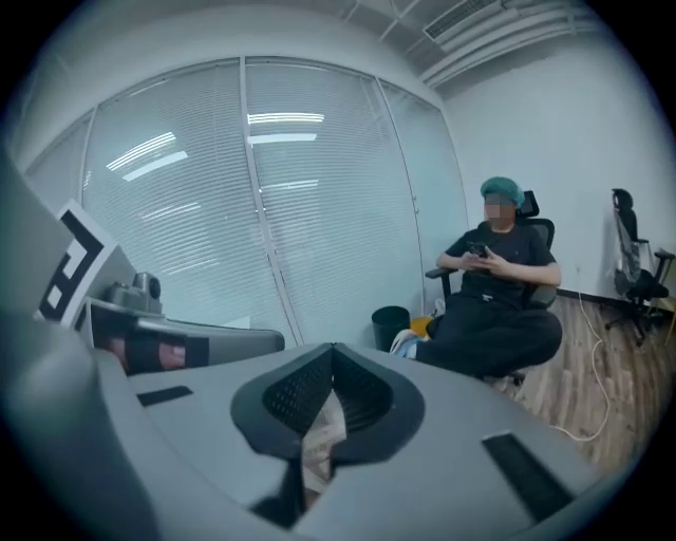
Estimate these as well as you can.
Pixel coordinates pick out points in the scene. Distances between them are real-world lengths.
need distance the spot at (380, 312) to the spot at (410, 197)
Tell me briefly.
Roughly 34.0 inches.
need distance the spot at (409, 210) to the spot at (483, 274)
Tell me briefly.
Roughly 26.6 inches.
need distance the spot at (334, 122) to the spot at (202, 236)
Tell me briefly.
Roughly 37.6 inches.
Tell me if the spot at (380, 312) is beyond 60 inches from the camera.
No
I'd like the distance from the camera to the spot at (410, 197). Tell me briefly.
Approximately 42.5 inches.
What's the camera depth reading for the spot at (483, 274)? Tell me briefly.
24.3 inches.
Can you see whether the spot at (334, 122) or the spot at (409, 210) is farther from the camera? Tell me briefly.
The spot at (409, 210) is more distant.
